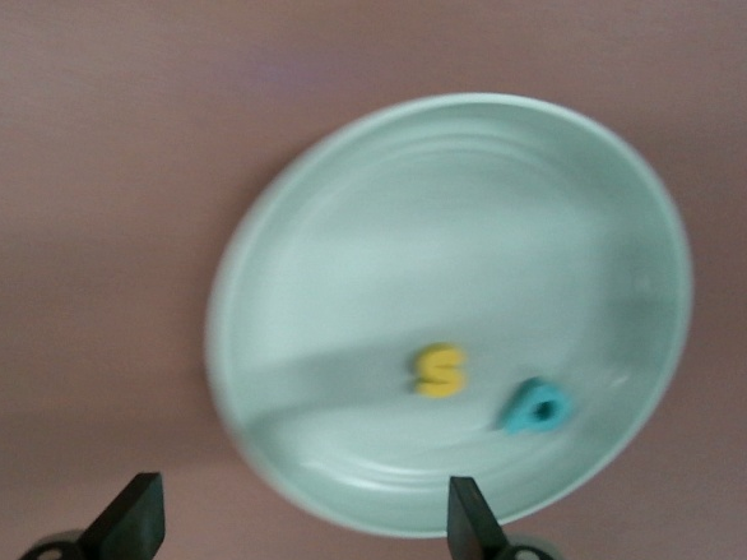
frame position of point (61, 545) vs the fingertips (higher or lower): lower
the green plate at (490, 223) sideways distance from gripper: 7.3 cm to the right
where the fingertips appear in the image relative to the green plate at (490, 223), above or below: below
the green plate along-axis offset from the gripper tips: 5.3 cm
